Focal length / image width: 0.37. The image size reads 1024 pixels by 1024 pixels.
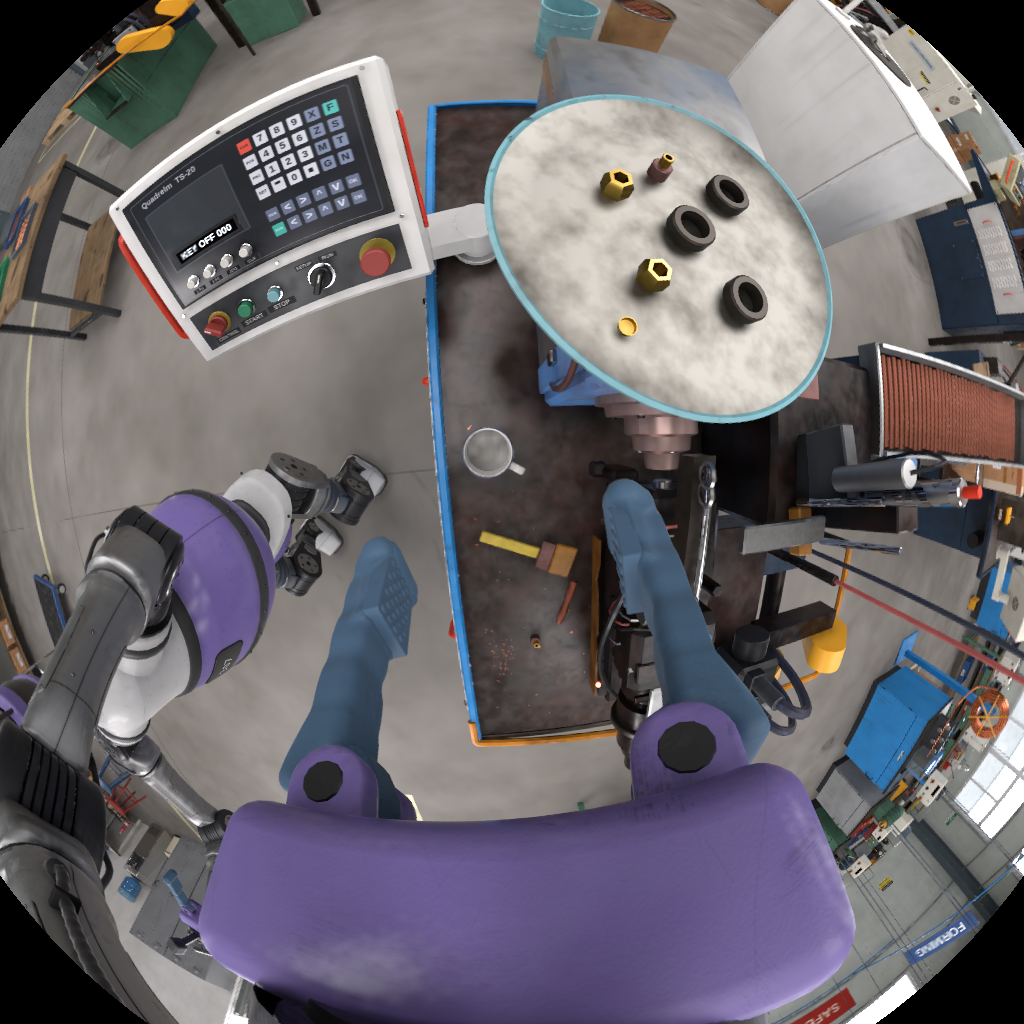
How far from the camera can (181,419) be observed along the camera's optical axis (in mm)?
1341

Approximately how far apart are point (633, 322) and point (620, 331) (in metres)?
0.016

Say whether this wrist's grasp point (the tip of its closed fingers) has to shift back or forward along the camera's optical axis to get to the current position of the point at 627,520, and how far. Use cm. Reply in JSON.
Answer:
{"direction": "back", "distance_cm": 2.6}

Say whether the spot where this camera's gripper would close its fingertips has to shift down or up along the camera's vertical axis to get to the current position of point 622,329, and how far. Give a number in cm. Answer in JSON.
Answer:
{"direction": "up", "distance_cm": 16.6}

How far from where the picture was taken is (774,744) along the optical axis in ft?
6.786

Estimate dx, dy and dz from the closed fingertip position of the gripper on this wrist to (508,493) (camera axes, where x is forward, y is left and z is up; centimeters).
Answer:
(59.6, 0.4, 4.8)

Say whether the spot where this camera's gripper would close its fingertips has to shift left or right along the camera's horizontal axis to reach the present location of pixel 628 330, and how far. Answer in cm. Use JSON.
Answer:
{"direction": "right", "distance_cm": 10.1}

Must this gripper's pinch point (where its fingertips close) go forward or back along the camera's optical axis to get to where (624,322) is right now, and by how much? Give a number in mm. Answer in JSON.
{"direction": "forward", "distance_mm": 148}

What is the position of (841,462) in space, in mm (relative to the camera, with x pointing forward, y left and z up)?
(394, -471, 71)

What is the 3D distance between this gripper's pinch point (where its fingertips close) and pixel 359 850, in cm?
11.0

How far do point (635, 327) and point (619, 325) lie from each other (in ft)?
0.046

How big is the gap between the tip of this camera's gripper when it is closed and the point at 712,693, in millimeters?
91

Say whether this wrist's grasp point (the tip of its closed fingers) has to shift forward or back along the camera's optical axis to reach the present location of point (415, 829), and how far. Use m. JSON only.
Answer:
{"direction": "back", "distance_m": 0.100}

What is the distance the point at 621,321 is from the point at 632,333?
0.014 m

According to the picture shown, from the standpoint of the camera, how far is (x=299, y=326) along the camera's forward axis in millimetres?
1314

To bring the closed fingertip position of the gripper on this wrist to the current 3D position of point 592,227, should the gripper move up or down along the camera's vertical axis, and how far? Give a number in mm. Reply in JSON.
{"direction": "up", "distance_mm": 265}

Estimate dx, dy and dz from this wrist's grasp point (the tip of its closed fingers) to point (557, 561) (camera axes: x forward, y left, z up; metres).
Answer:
(0.616, -0.094, -0.087)

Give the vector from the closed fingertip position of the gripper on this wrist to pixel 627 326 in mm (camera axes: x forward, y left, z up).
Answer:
(148, -101, 169)

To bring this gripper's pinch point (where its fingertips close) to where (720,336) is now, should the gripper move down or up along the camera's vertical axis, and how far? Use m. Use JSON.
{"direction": "up", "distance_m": 0.175}

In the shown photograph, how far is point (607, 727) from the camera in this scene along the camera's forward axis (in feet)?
6.034
